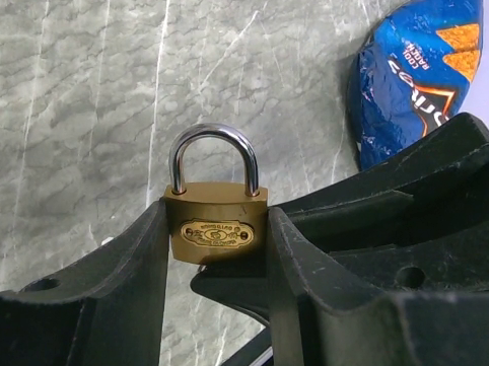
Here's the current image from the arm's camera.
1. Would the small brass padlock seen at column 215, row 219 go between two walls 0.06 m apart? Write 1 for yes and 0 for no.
1
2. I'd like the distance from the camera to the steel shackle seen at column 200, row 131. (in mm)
The camera is separated from the steel shackle seen at column 200, row 131 by 133 mm.
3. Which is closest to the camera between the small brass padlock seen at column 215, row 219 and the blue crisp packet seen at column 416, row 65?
Comparing the small brass padlock seen at column 215, row 219 with the blue crisp packet seen at column 416, row 65, the nearer to the camera is the small brass padlock.
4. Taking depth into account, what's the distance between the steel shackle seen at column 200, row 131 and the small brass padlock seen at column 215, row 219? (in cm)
The straight-line distance between the steel shackle seen at column 200, row 131 and the small brass padlock seen at column 215, row 219 is 3.2 cm.
